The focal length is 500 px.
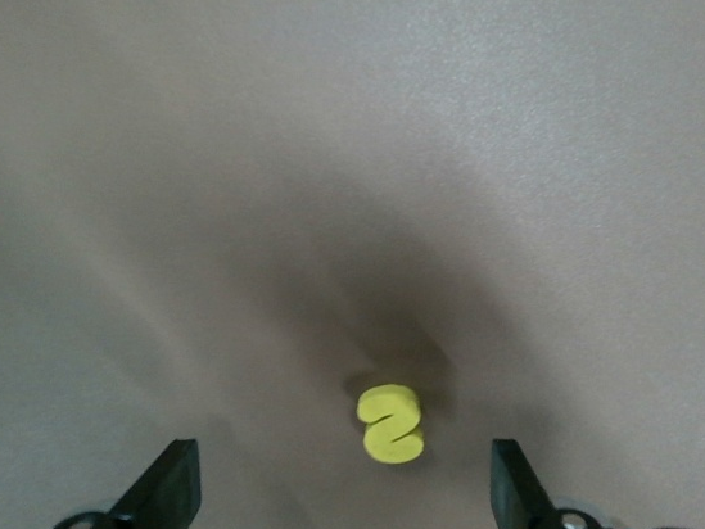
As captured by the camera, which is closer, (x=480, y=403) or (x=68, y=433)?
(x=480, y=403)

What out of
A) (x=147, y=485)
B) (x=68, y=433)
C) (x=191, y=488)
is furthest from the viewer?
(x=68, y=433)

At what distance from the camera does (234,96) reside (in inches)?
6.00

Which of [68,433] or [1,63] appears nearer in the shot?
[1,63]

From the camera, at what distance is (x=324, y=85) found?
0.148m

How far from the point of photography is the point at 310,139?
0.498ft

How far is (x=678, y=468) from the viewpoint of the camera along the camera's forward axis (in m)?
0.157

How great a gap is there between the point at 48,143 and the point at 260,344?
0.093 metres

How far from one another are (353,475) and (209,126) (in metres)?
0.125

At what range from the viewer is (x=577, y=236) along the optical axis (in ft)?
0.483

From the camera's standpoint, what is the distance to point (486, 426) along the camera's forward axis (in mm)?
162

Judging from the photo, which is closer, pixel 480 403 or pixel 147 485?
pixel 147 485

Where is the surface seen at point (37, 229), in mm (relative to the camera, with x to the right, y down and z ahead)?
(-104, -12, 168)

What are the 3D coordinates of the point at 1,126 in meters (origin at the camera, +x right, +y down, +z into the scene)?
(-0.112, -0.044, 0.163)

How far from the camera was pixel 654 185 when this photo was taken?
14.2 cm

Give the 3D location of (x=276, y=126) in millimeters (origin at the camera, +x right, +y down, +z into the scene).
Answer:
(-23, -42, 152)

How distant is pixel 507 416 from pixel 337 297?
0.068 metres

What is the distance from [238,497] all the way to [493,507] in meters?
0.090

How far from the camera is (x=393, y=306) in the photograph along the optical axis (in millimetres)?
158

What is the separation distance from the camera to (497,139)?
145 millimetres

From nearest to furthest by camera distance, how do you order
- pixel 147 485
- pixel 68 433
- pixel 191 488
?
pixel 147 485 → pixel 191 488 → pixel 68 433

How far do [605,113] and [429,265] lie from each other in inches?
2.66

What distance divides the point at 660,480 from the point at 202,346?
0.159 meters
